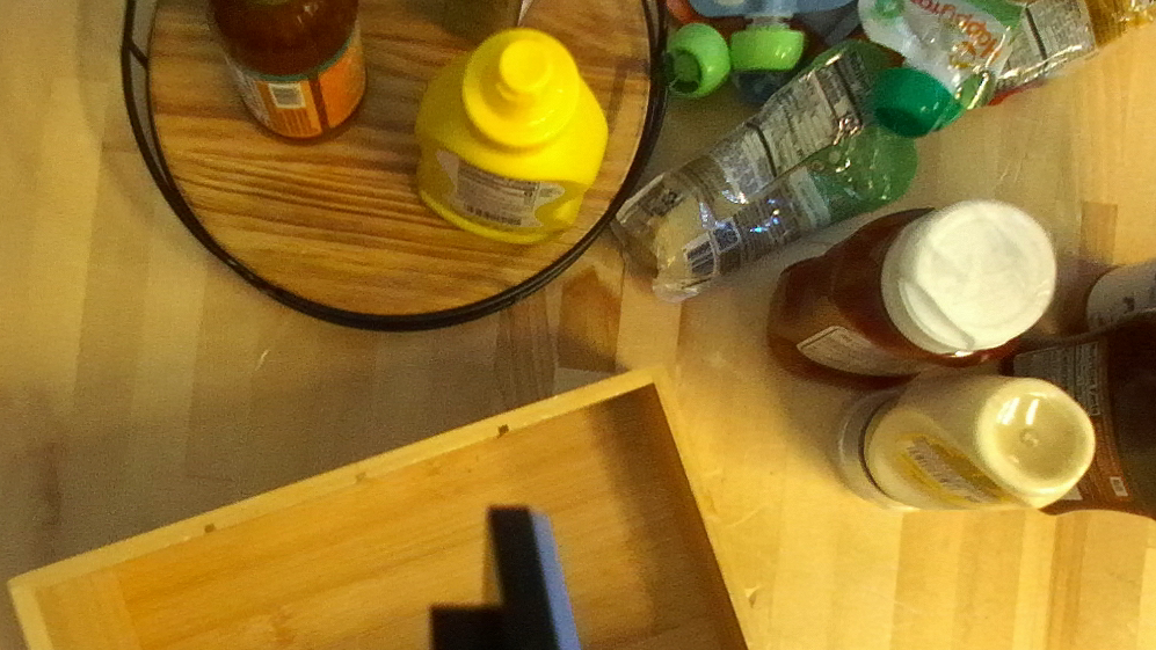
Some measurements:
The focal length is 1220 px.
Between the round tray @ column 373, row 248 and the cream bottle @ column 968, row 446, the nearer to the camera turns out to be the cream bottle.
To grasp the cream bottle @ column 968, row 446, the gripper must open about 5.3 centimetres.
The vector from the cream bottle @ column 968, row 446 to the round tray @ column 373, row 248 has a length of 26.1 centimetres.
